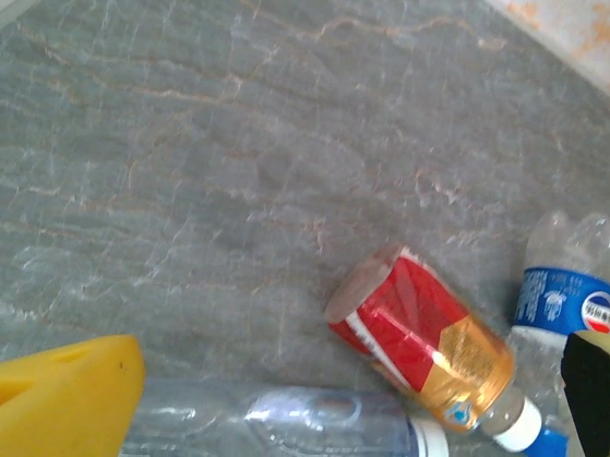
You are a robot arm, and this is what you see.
**Question:** distance from fingertips to the red-and-orange labelled bottle at column 394, row 310 (centimetres)?
**Answer:** 12.4

